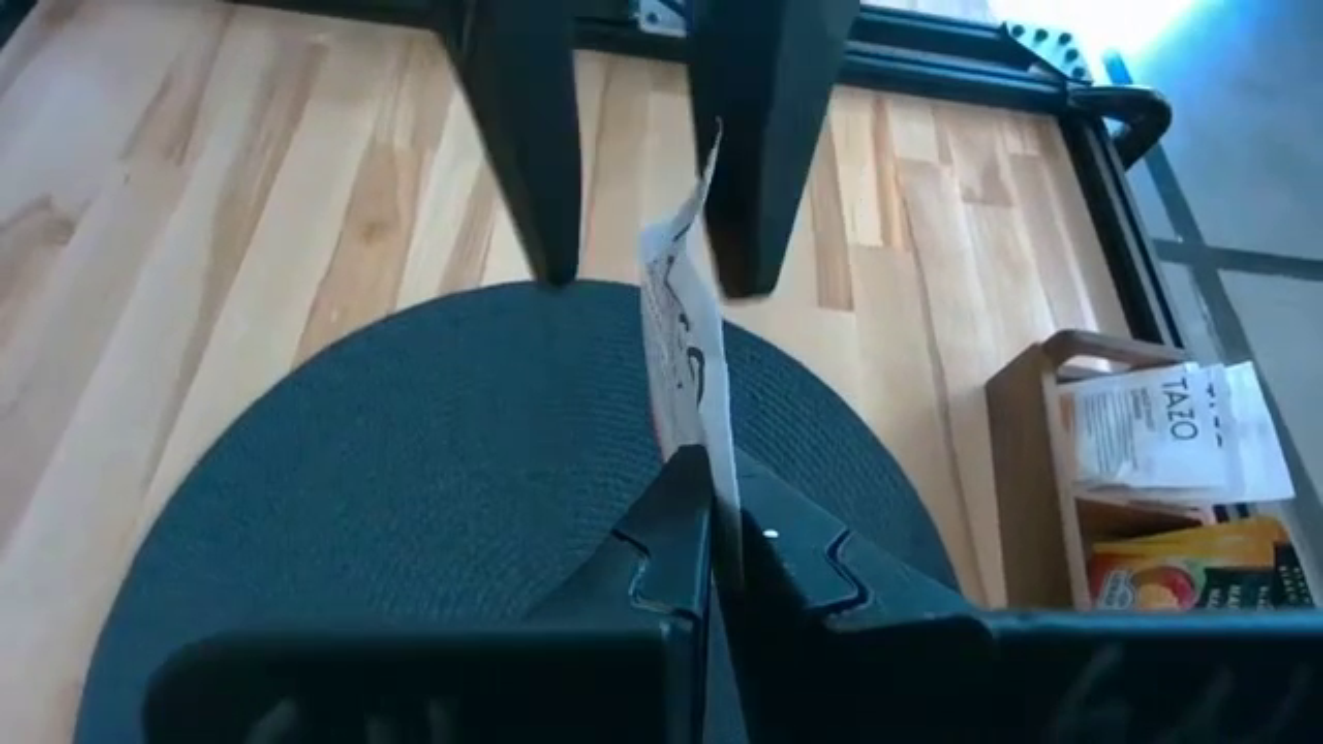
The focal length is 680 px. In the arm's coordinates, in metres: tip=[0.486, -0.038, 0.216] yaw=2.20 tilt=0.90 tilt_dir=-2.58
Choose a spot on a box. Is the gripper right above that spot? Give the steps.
Box: at (1044, 492)
Spot straight below the gripper: (641, 662)
Error right in the image ~ 0.194 m
Error up in the image ~ 0.076 m
Image right, in the arm's axes = (cos(yaw), sin(yaw)) = (cos(2.20), sin(2.20)) = (-0.589, 0.808)
Image up, in the arm's axes = (-sin(yaw), cos(yaw)) = (-0.808, -0.589)
Move = error right * image right + error up * image up = 0.194 * (-0.589, 0.808) + 0.076 * (-0.808, -0.589) = (-0.176, 0.112) m
Target = tip + move = (0.486, -0.038) + (-0.176, 0.112) = (0.310, 0.074) m
Length of the move = sqrt((-0.176)**2 + 0.112**2) = 0.209 m
Lined up (within 0.02 m)? 0.209 >= 0.02, so no
